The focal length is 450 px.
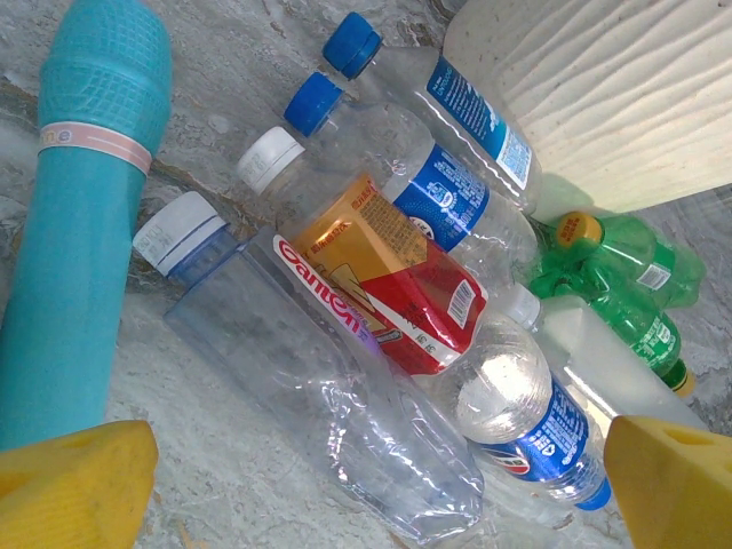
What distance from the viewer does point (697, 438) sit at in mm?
77

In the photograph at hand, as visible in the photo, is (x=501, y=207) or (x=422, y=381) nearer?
(x=422, y=381)

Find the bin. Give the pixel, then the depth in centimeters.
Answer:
(618, 103), 25.6 centimeters

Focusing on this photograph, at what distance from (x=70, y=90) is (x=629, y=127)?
0.280 m

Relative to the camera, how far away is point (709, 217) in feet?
2.013

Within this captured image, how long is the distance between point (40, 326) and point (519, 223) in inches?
8.69

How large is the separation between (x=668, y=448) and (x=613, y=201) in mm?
292

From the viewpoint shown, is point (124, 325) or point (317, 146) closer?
point (124, 325)

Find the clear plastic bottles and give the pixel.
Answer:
(378,446)

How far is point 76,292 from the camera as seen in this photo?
0.147 meters

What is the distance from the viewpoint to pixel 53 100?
0.158 metres

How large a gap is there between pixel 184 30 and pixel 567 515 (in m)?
0.375

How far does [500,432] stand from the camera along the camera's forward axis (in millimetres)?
216

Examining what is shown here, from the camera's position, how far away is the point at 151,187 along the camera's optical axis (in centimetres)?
20.1

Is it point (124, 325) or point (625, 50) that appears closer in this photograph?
point (124, 325)

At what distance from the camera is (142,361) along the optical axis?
0.181m

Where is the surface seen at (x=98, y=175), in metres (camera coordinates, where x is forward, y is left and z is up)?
(0.156, 0.095, 0.035)

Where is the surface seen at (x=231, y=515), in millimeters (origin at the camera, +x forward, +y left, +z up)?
(185, 58, -100)

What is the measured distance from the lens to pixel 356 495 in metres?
0.186
